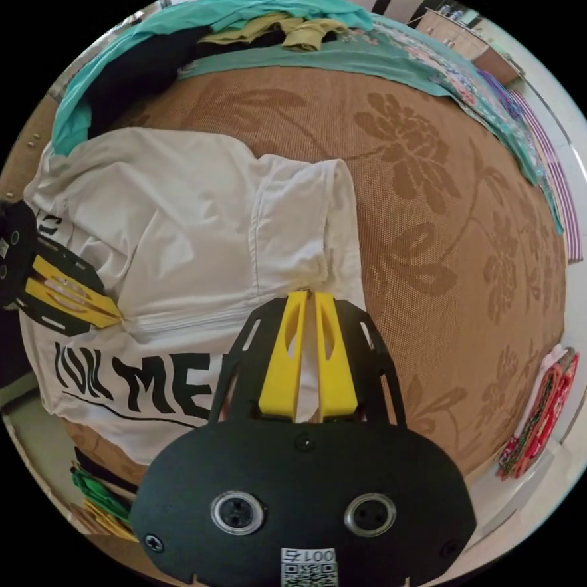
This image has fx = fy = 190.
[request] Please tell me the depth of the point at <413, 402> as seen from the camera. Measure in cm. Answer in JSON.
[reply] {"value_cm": 24.2}
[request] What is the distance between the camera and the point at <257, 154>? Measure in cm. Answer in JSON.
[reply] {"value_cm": 21.3}
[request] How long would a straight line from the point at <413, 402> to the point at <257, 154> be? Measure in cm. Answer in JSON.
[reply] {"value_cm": 45.2}
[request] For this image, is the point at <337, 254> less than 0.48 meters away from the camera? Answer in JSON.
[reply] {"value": true}
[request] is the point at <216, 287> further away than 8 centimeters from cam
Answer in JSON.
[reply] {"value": true}
